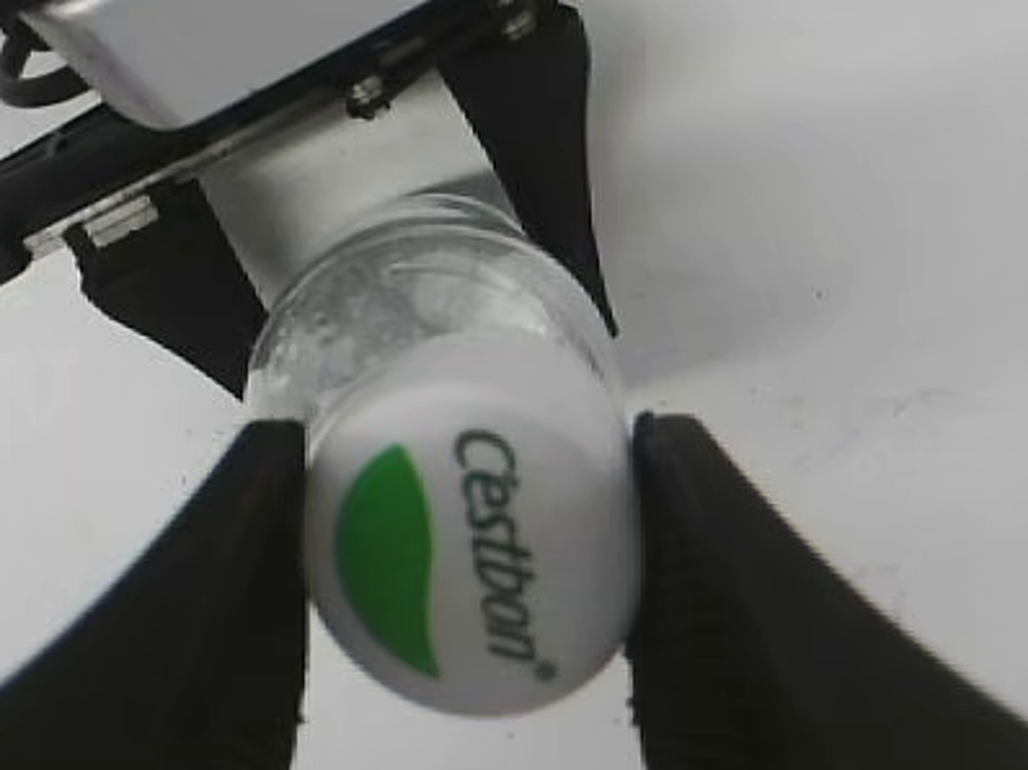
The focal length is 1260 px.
How far does the camera sit from the bottle?
1) 0.108 m 2) 0.252 m 3) 0.165 m 4) 0.385 m
1

the white cap how wide
1) 0.028 m 2) 0.047 m
1

How far apart, point to point, are the white cap at (471, 551) and the bottle at (442, 363)? Report lengths in meters.
0.016 m.

